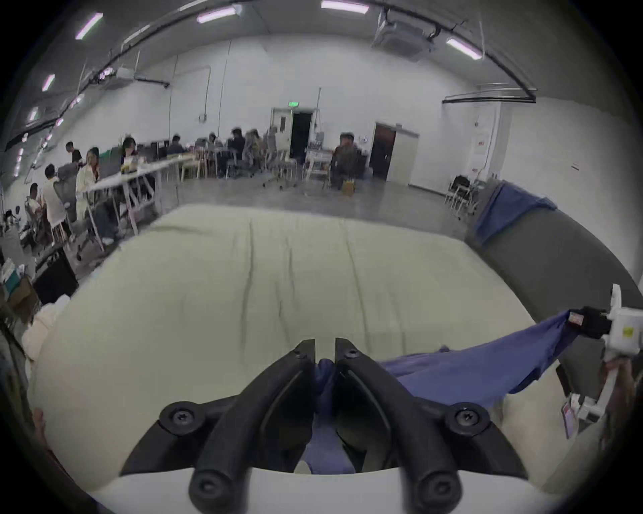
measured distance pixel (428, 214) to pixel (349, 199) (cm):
181
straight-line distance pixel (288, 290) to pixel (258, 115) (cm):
697
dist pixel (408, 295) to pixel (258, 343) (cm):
48
